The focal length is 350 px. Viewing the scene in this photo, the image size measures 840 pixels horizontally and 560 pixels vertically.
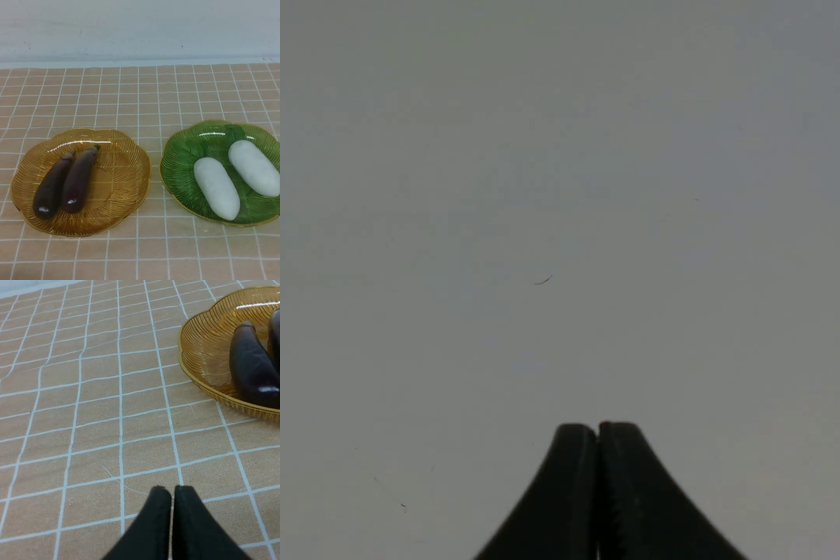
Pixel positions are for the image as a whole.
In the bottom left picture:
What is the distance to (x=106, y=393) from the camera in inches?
15.42

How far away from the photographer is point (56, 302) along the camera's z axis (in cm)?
63.8

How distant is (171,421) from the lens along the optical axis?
334mm

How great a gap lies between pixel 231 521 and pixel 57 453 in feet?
0.567

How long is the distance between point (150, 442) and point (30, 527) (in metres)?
0.119

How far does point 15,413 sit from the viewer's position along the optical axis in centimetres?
39.8

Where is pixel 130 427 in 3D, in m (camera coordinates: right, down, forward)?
(-0.009, 0.007, 0.340)

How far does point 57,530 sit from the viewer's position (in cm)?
26.7

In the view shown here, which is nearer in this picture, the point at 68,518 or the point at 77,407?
the point at 68,518

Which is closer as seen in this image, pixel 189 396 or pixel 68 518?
pixel 68 518

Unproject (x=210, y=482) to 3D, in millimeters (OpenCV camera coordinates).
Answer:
(55, 48, 268)

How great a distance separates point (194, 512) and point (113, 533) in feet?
0.568

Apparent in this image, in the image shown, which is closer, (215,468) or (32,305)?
(215,468)

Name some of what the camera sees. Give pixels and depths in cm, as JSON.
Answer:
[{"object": "amber plate", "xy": [210, 342], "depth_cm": 40.7}]

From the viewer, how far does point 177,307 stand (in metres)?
0.526

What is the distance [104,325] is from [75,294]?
0.546 ft

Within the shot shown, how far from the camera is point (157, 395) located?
37.0cm

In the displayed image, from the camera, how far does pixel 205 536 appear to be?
82 millimetres
